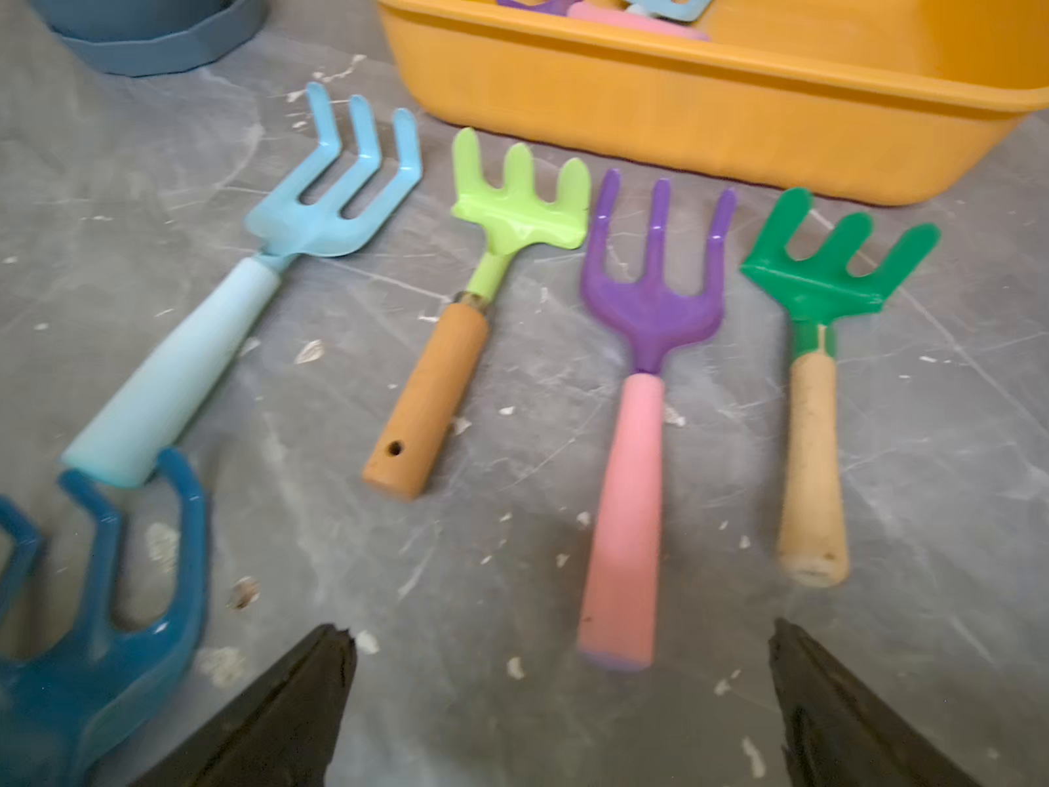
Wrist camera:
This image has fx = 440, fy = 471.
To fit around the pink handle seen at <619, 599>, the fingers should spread 24 millimeters.
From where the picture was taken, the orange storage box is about 205 millimeters away.
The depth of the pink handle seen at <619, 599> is 152 millimeters.
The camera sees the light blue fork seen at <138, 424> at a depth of 174 millimeters.
